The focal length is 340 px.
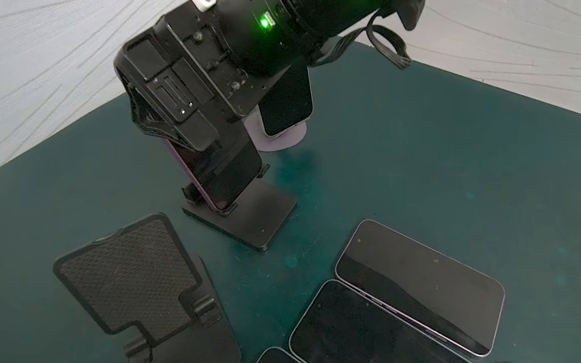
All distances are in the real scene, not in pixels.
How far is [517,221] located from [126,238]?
1.172 ft

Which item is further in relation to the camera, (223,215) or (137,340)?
(223,215)

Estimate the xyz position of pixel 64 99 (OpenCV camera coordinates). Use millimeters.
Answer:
(-305, -104, 515)

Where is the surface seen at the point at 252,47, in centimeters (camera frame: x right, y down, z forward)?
(-2.0, -7.3, 20.4)

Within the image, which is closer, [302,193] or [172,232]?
[172,232]

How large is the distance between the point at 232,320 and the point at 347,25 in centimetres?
24.6

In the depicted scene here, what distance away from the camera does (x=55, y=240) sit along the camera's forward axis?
389mm

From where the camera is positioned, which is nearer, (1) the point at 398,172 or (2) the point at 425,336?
(2) the point at 425,336

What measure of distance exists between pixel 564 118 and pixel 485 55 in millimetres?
154

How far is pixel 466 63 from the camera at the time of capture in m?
0.531

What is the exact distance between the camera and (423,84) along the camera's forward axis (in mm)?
493

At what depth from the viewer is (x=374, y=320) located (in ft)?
0.923

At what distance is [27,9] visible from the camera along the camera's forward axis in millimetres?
446

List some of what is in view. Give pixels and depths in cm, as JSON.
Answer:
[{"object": "phone stand", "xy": [256, 221], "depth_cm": 36.4}]

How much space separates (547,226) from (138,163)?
0.475 m

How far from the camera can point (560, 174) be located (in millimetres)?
356

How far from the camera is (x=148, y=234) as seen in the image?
0.237m

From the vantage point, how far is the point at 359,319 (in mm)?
284
